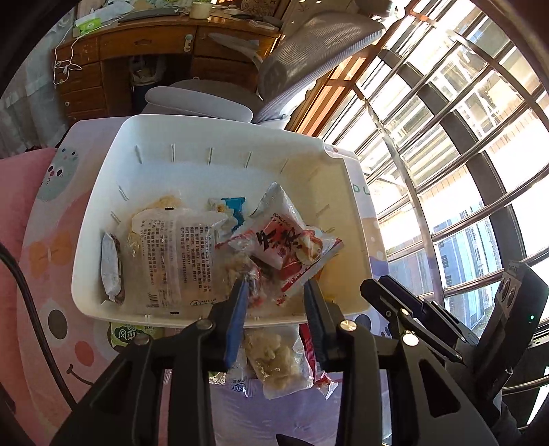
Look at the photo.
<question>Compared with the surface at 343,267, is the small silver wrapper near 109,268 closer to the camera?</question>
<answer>yes</answer>
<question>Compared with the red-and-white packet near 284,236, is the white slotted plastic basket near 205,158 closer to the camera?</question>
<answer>no</answer>
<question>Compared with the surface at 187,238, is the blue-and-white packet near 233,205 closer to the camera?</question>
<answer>no</answer>
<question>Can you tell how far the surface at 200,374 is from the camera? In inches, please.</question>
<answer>2.0 inches</answer>
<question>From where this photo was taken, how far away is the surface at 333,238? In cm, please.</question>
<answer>24.0 centimeters</answer>
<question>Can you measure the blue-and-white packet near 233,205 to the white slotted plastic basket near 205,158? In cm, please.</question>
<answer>10.2 centimeters</answer>
